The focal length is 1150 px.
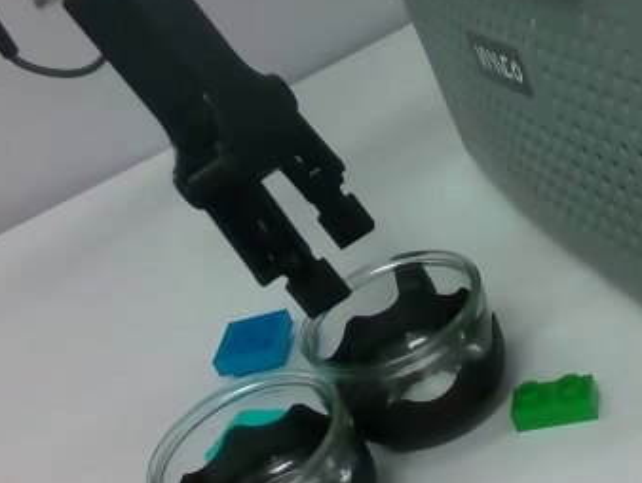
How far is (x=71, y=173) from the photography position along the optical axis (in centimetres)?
86.0

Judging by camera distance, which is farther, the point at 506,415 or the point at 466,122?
the point at 466,122

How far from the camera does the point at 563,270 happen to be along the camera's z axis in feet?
1.675

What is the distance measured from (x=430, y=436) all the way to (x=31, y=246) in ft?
1.417

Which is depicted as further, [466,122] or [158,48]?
[466,122]

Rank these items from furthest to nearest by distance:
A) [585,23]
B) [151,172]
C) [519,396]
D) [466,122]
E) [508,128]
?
1. [151,172]
2. [466,122]
3. [508,128]
4. [519,396]
5. [585,23]

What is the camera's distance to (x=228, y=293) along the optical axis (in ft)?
2.044

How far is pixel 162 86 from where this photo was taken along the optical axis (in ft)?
1.341

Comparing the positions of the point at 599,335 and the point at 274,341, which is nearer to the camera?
the point at 599,335

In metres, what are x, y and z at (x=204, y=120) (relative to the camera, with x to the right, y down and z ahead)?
(-0.041, -0.043, 0.410)

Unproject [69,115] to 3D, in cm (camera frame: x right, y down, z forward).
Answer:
(-17.9, -9.1, 84.3)

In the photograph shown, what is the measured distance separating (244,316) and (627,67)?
0.289 meters

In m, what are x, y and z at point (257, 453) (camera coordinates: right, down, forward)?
(-0.024, 0.082, 0.451)

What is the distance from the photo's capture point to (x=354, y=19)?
0.871 m

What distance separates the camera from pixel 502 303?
51.0 centimetres

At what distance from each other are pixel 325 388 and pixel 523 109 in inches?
5.55

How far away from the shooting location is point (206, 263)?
665mm

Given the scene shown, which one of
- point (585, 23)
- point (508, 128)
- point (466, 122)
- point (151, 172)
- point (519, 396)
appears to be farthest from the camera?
point (151, 172)

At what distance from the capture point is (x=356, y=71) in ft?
2.727

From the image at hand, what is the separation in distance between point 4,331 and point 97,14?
338 mm

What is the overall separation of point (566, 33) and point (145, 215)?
42.6 centimetres

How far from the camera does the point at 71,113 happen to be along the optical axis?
843 mm

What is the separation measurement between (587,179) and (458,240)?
0.458 feet
